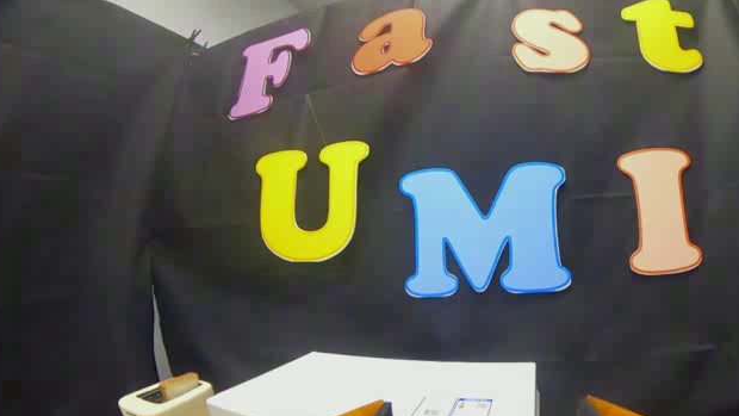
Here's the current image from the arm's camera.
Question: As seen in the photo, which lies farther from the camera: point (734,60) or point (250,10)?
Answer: point (250,10)

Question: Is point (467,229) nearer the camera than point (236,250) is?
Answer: yes

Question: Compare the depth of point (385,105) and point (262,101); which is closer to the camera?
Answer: point (385,105)

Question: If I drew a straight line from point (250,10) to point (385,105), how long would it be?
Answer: 188.5 cm

